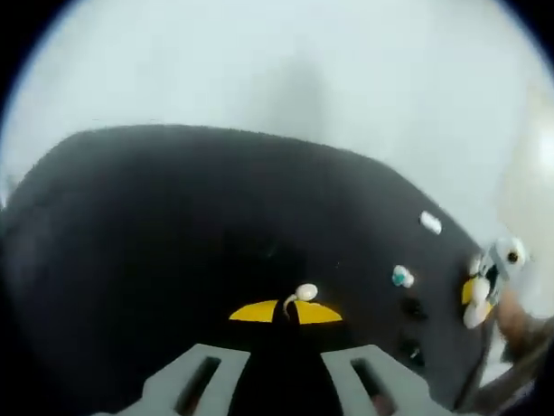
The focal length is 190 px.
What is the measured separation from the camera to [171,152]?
0.827 feet

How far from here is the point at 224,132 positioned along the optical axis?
39.9cm

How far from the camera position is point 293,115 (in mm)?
508

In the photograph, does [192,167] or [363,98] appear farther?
[363,98]

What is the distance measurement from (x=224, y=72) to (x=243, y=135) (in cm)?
17.2

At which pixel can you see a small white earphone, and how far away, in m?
(304,292), 0.112 m

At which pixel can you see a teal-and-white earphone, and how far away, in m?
[402,277], 0.152 m

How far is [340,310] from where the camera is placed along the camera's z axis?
0.399ft

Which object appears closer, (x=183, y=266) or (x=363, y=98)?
(x=183, y=266)

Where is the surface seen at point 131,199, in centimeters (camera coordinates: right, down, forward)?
(-14.5, -1.0, 15.0)

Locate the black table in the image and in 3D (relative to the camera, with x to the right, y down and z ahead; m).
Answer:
(154,225), at (-0.103, 0.014, 0.136)

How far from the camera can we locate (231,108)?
0.44 metres

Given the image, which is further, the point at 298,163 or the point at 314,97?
the point at 314,97

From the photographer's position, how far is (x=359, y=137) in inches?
25.21

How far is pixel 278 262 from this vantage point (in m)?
0.15

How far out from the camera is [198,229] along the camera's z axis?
151 mm

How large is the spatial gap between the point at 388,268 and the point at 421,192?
64.6 cm

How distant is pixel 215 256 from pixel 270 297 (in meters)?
0.05

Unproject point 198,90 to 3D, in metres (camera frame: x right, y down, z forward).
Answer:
(-0.193, -0.282, 0.371)

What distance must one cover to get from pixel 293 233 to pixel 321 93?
1.594 feet
